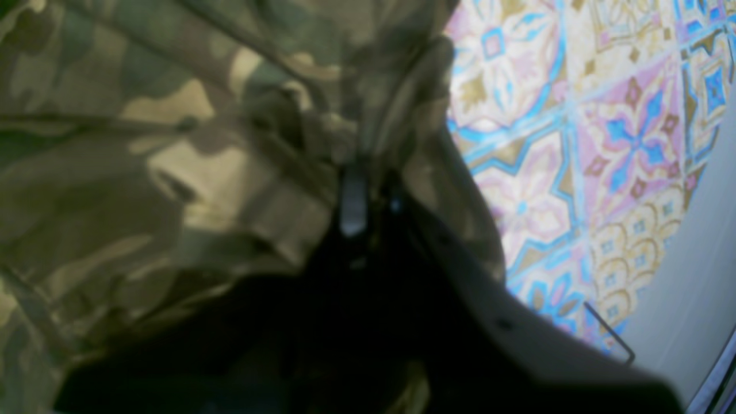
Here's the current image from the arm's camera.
Input: Does the camera see the spot at pixel (506, 54) at a greater distance than the shirt located at (143, 144)?
Output: Yes.
Input: Of the spot at pixel (489, 61) and the spot at pixel (263, 119), which is a longer way from the camera?
Output: The spot at pixel (489, 61).
Input: Is it the spot at pixel (166, 97) or the spot at pixel (480, 41) that's closer to the camera?
Output: The spot at pixel (166, 97).
Input: Give an estimate of the distance between the shirt located at (143, 144) and the spot at pixel (196, 72). I need it in meters.
Output: Roughly 0.029 m.
Input: Camera-to-spot at pixel (196, 72) range in meters?
Output: Roughly 0.103 m.
Input: What's the camera depth reading for the spot at pixel (513, 57) in meters?
Output: Roughly 0.153 m.
Input: Give the 3D distance separating the spot at pixel (489, 61) and the spot at pixel (166, 97). I need it in meters.
Output: Roughly 0.136 m.
